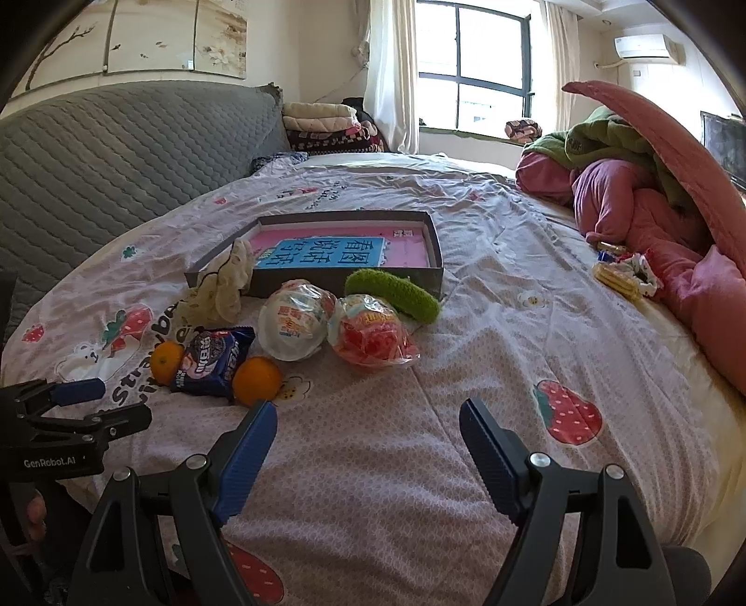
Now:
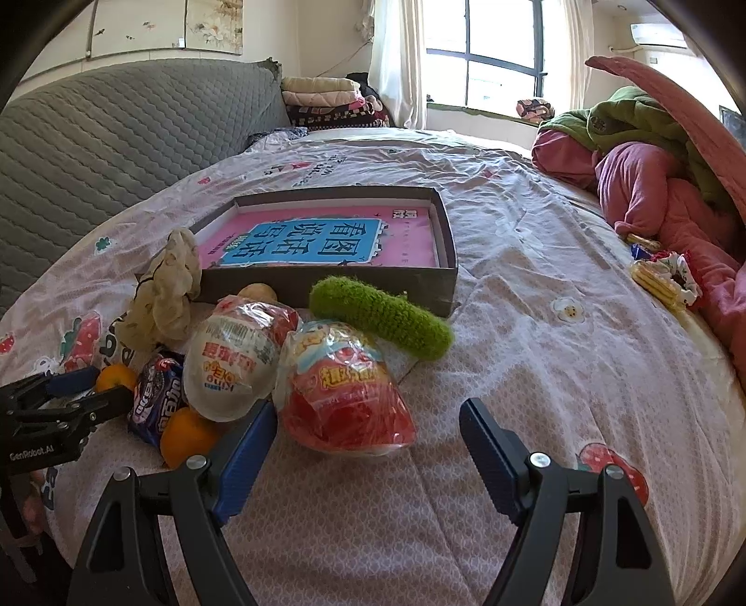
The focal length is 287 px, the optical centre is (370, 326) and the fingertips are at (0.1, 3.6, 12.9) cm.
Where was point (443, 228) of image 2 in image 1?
[433, 243]
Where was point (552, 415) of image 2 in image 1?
[512, 356]
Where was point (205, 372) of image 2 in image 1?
[280, 324]
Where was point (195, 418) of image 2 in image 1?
[268, 359]
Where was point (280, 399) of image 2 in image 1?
[334, 339]
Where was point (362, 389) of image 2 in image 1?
[388, 324]
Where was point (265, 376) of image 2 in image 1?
[320, 329]
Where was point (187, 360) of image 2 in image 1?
[261, 320]
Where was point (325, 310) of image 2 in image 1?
[358, 288]
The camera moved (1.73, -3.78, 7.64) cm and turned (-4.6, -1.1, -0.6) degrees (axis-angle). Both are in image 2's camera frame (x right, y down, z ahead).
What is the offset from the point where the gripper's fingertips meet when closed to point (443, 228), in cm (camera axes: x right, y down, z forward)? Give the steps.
Match in image 1: (433, 243)
Lens distortion: too large to triangulate
Estimated depth: about 25.6 cm
Right of the camera: about 7.0 cm
Down from the camera: about -9.4 cm
Offset = (right, down, depth) - fingertips = (7.0, -9.4, 25.6) - (0.1, 3.6, 12.9) = (6.9, -13.0, 12.7) cm
Between the fingers? no
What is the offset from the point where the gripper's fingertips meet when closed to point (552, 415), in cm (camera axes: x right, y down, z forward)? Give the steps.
Match in image 1: (512, 356)
Lens distortion: too large to triangulate
Estimated depth: about 12.4 cm
Right of the camera: about 9.6 cm
Down from the camera: about 4.7 cm
Offset = (right, down, depth) - fingertips = (9.6, 4.7, 12.4) - (0.1, 3.6, 12.9) = (9.5, 1.1, -0.5) cm
Between the fingers? no
